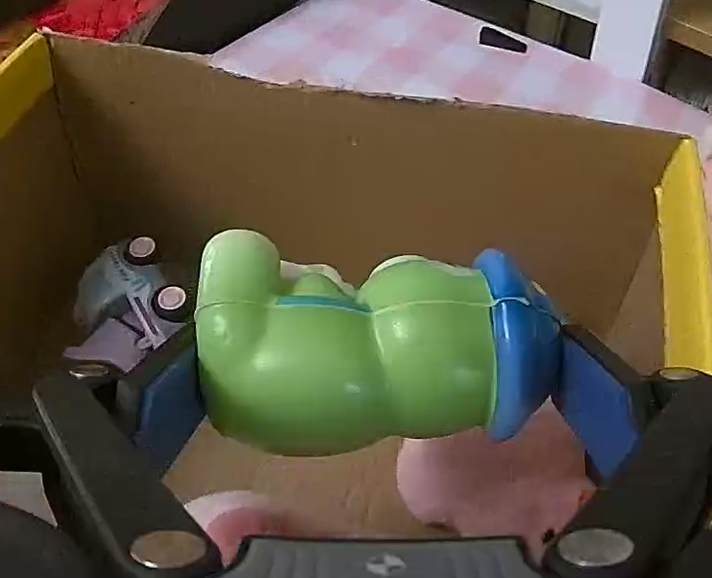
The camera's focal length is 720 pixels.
Input: What distance is the point at (274, 316) from the camera at (centimetres)? Roughly is fine.
Output: 13 centimetres
Input: Identify whichever of the point at (62, 437) and the point at (603, 197) lies farther from the camera.
Output: the point at (603, 197)
Input: Let me know the depth of the point at (421, 126). [centimetres] Roughly is fine.
Output: 23 centimetres
Input: distance camera the point at (125, 413)
[centimetres] Roughly is fine.
Output: 10 centimetres
Input: Depth reading at the point at (455, 111) (centimetres)? Roughly is fine.
Output: 23 centimetres
Input: Work out how far the point at (504, 155) is from the camera's viewpoint. [centimetres] Roughly is fine.
Output: 23 centimetres
